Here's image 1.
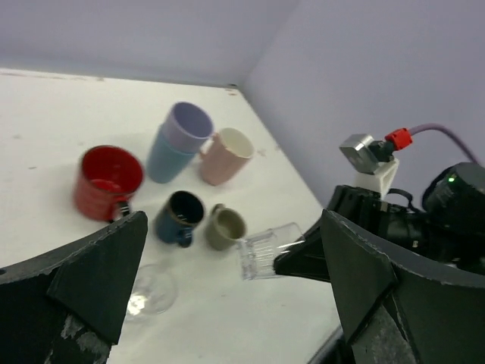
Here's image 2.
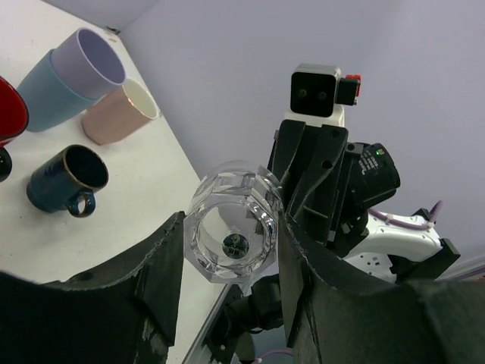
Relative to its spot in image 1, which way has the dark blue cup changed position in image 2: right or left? left
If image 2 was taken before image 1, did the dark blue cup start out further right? no
